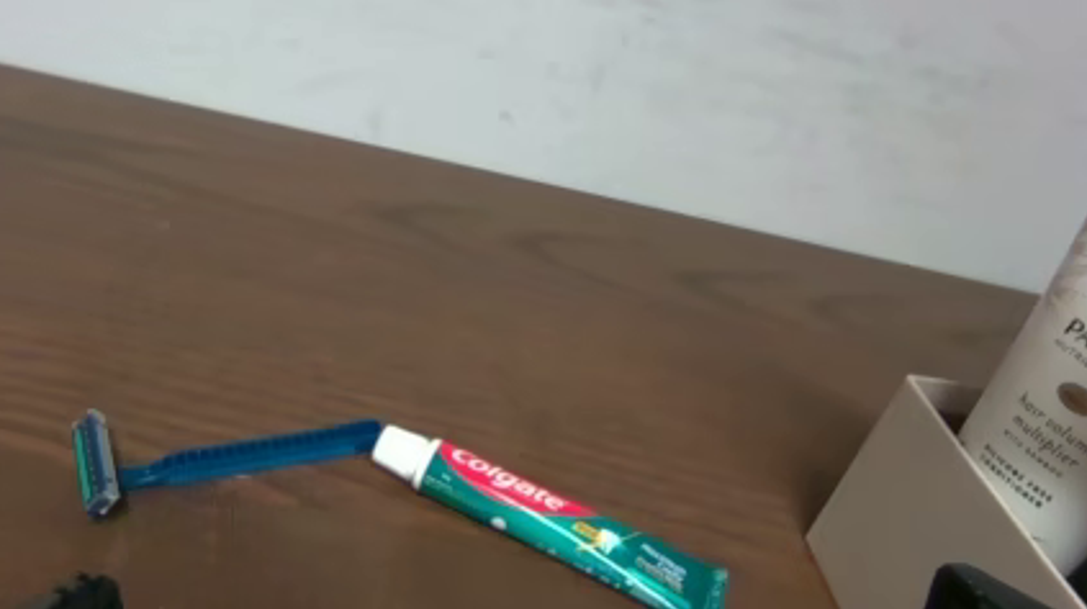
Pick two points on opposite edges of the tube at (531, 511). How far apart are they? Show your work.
True span ≈ 14.5 cm
Edge pixels: (381, 436), (721, 606)
Span in pixels = √((721 − 381)² + (606 − 436)²) = 380 px
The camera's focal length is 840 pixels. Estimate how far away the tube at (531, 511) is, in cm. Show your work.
Distance from the camera = focal length × true span ÷ span in pixels = 840 × 14.5 ÷ 380 = 32.1 cm
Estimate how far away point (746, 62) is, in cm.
57.2
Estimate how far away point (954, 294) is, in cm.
63.4
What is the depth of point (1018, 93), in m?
0.581
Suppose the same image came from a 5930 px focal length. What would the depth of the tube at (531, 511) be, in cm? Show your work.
Distance from the camera = focal length × true span ÷ span in pixels = 5930 × 14.5 ÷ 380 = 226.3 cm
